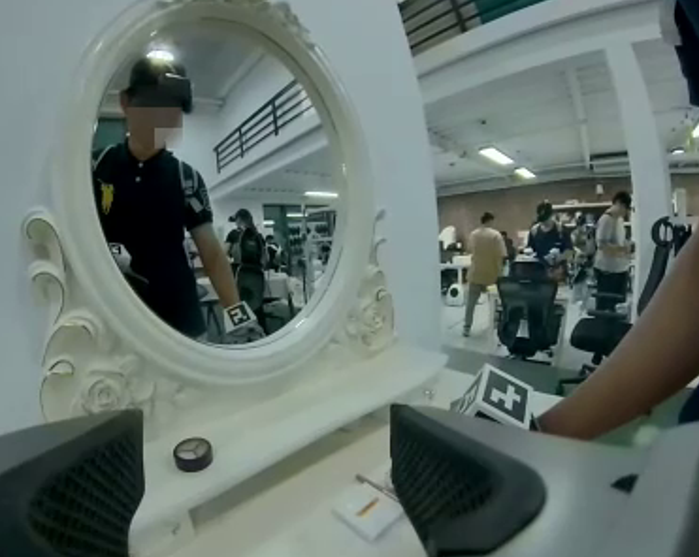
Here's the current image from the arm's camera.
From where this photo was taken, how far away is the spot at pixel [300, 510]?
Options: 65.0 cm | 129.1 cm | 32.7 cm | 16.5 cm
32.7 cm
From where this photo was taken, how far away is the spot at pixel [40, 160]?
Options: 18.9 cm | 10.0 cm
18.9 cm
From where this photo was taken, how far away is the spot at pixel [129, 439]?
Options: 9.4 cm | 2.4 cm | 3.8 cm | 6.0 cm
6.0 cm
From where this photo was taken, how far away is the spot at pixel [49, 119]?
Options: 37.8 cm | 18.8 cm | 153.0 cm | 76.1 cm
18.8 cm
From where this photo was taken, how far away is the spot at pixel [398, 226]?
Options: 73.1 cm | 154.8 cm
73.1 cm
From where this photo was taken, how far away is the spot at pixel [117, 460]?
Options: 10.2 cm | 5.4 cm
5.4 cm
